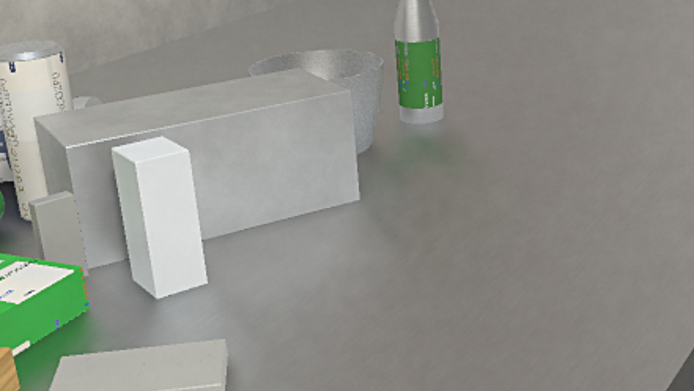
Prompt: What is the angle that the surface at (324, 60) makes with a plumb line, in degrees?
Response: 6°

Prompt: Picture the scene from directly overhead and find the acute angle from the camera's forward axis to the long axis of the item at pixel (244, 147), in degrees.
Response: 65°

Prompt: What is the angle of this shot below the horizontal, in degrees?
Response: 20°

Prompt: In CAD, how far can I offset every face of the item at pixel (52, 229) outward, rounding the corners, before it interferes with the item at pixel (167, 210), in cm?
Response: 3 cm

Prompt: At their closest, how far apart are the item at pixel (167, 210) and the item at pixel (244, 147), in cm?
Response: 3 cm

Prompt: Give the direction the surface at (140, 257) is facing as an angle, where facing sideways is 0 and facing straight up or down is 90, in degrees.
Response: 0°

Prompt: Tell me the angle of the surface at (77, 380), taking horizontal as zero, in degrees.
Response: 0°

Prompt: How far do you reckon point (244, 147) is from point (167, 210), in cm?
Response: 11 cm

